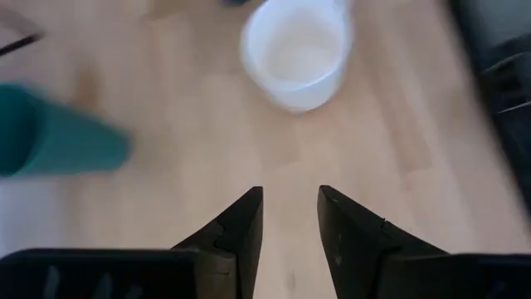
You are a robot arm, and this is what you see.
Forward gap along the gripper's axis between gripper tips and the teal-green cup? Use a full sentence.
Depth-wise, along the approach, the teal-green cup lies in front of the fingers by 11.7cm.
Is the gripper currently to the right of the teal-green cup, so that it must move left?
Yes.
